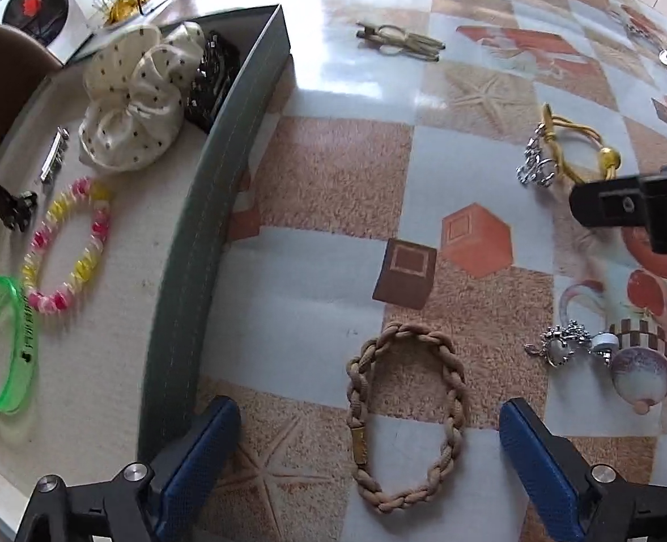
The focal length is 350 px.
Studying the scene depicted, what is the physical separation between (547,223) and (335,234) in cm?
9.0

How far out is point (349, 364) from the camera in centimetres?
11.5

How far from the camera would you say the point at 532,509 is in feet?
0.294

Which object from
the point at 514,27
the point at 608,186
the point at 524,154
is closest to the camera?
the point at 608,186

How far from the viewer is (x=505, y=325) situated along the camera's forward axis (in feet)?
0.381

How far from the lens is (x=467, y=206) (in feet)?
0.442

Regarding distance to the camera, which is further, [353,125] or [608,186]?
[353,125]

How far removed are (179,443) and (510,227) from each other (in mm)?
141

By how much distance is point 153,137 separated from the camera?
149 mm

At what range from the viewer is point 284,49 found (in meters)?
0.172

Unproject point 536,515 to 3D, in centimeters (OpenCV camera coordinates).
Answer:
(7.3, 8.9, 8.8)

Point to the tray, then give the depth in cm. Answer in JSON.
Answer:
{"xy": [205, 234], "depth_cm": 12.4}

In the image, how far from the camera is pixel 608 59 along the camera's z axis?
0.564 ft

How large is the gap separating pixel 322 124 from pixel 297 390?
0.119 meters

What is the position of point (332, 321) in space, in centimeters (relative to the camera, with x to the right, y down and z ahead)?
(0.0, 1.8, 12.4)

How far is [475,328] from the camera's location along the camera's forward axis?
11.7 centimetres

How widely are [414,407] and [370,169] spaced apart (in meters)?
0.098

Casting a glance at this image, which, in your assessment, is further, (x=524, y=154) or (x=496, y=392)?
(x=524, y=154)
